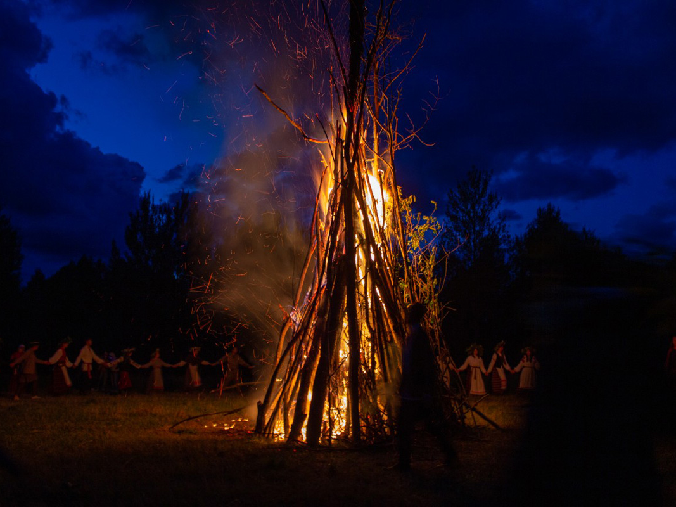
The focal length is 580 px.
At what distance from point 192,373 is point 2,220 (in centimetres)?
2641

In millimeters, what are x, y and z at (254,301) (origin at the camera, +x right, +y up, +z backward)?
(-2388, -1383, -16474)

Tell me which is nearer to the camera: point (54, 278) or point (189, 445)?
point (189, 445)

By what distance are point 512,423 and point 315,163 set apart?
523 centimetres

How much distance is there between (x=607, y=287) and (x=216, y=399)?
42.5 feet

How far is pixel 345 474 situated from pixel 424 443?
1555 millimetres

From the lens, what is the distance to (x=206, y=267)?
949 inches

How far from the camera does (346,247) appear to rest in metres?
7.19

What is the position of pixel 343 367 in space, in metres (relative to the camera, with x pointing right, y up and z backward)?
(0.07, -1.40, -7.09)

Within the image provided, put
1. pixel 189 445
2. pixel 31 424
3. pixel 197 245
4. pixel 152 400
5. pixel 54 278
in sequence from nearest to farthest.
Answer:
1. pixel 189 445
2. pixel 31 424
3. pixel 152 400
4. pixel 197 245
5. pixel 54 278

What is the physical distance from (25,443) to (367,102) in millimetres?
6206

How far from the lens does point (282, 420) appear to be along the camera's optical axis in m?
7.53

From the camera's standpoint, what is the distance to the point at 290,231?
19.0 metres

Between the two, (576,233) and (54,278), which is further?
(54,278)

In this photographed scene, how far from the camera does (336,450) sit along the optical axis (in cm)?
652

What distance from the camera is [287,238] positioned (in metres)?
19.1

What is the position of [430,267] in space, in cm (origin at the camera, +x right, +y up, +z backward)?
(125, -19, -778)

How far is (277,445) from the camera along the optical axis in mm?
6846

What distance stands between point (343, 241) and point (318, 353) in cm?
146

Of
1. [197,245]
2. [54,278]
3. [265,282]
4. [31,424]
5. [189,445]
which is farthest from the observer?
[54,278]

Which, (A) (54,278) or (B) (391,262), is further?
(A) (54,278)

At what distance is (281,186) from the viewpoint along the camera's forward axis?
28.9 feet

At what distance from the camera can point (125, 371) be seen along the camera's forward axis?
55.2 feet
